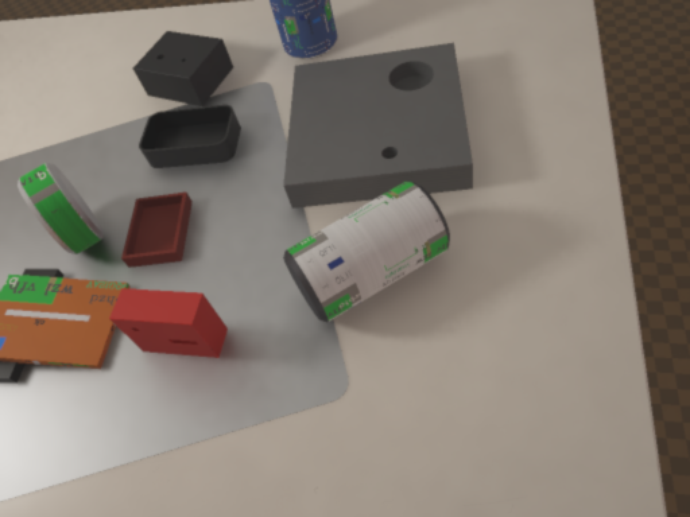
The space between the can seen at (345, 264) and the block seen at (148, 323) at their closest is 6.7 centimeters.
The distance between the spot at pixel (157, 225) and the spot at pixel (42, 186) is 10.5 centimeters.
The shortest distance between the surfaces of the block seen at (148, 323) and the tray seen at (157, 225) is 6.4 centimeters.
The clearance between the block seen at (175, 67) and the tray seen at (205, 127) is 3.1 centimeters.
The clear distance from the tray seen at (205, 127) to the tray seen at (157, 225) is 5.1 centimeters.
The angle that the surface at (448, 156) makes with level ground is 0 degrees.
